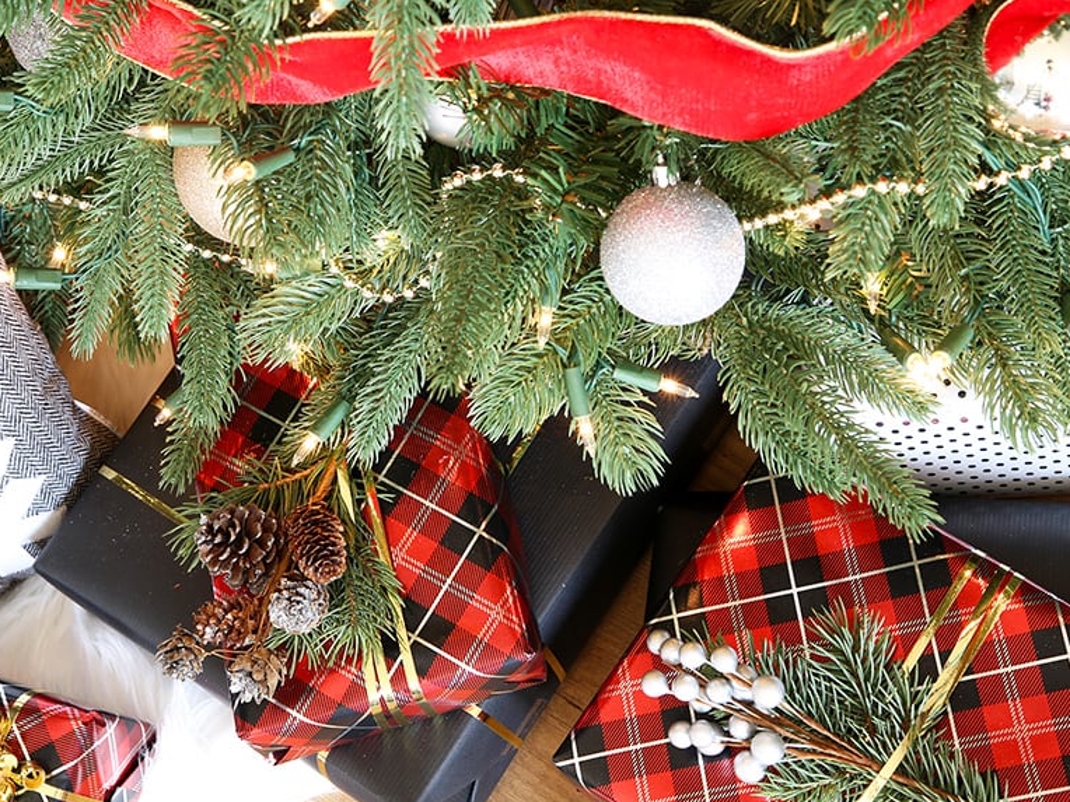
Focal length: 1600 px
Operator: What is the depth value of the gold ribbon @ 405,643? Round it.
Robot: 0.86 metres
Operator: What is the true 3D distance from the gold ribbon @ 405,643 to the gold ornament ball @ 1060,74? Round it.
Robot: 0.45 metres
